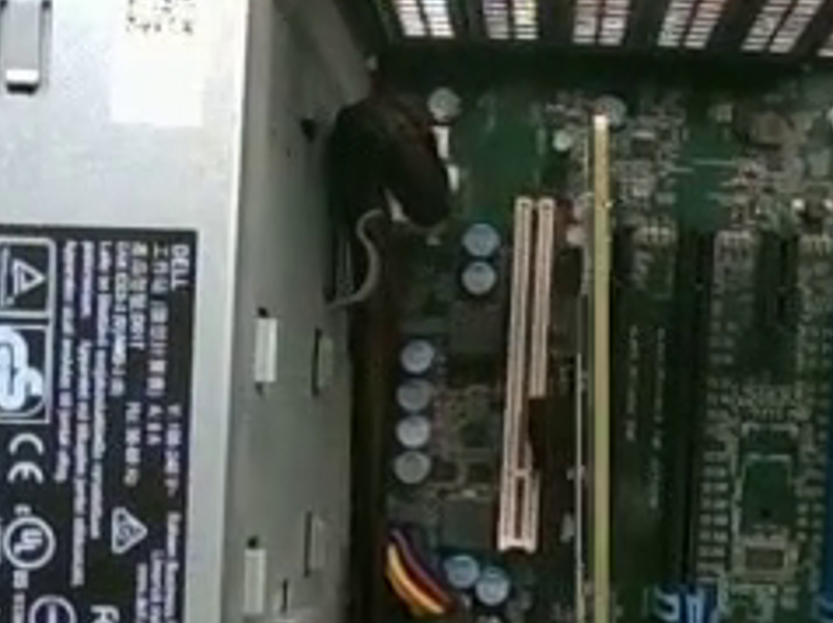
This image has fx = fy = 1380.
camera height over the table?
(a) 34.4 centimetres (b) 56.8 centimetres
a
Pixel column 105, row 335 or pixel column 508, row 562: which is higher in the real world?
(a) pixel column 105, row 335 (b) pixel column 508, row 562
a
